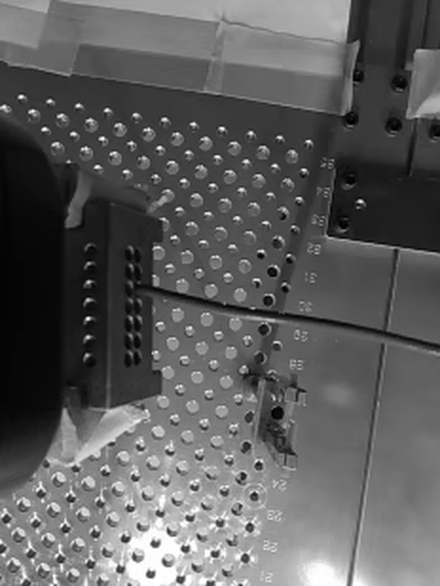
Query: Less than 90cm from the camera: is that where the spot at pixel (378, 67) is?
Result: yes
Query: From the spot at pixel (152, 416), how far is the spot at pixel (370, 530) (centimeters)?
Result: 16.2cm
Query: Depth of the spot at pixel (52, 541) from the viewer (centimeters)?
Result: 37.9cm
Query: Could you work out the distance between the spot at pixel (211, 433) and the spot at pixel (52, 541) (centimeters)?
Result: 12.8cm
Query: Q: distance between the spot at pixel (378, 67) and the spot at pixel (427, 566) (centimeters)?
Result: 33.6cm
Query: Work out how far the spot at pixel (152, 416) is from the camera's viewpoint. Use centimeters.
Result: 38.3cm
